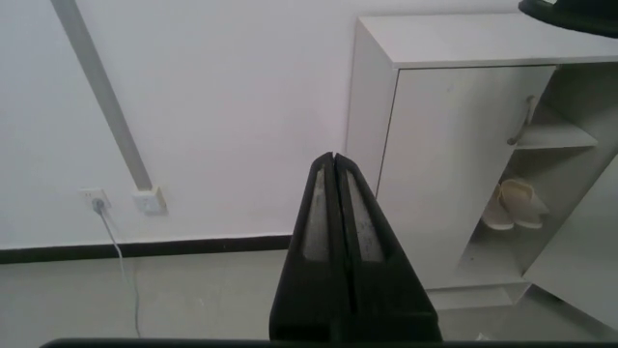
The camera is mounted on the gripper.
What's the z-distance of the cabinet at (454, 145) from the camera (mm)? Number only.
523
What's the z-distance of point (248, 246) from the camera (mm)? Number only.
1061
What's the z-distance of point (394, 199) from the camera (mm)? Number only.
589
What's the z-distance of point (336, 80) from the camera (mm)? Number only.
719
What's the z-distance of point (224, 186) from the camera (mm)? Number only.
896
